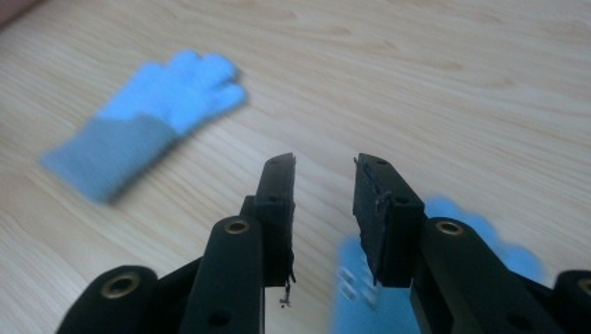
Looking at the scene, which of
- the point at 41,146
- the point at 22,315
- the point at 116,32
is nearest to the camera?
the point at 22,315

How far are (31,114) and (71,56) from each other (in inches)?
2.44

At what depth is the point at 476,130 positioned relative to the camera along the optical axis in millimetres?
180

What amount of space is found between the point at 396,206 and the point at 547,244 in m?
0.123

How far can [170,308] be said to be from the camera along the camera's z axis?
0.200 ft

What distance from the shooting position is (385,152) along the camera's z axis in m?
0.179

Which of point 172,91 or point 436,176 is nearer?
point 436,176

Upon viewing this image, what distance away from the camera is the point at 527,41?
0.210m

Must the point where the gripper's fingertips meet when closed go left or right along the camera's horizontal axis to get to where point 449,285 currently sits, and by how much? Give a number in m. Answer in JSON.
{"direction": "right", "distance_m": 0.021}

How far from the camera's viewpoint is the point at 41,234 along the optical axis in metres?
0.176

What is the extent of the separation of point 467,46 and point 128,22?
10.98 inches

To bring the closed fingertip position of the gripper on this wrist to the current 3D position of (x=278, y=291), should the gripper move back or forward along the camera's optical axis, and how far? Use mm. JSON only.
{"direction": "forward", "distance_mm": 36}

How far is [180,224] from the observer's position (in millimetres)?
170

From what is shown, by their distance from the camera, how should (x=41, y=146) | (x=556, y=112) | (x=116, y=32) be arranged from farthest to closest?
1. (x=116, y=32)
2. (x=41, y=146)
3. (x=556, y=112)

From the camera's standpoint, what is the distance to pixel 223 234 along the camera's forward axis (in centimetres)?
6.9

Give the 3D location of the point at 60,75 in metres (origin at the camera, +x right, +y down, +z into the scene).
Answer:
(-0.188, -0.074, 0.241)

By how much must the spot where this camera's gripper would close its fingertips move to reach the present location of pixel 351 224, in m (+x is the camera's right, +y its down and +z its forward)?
(0.021, 0.022, 0.048)

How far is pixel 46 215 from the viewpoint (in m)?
0.182

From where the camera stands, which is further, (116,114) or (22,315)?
(116,114)

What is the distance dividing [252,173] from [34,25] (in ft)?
0.894

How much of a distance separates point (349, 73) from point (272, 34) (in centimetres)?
7.5

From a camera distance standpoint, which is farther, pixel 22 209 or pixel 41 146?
pixel 41 146

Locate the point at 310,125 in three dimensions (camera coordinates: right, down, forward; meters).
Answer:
(0.010, -0.027, 0.194)

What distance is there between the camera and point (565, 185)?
6.24 inches

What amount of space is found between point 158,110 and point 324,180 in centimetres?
11.6

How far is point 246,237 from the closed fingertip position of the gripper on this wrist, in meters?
0.049

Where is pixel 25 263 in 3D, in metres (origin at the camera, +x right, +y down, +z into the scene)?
(-0.151, 0.054, 0.168)
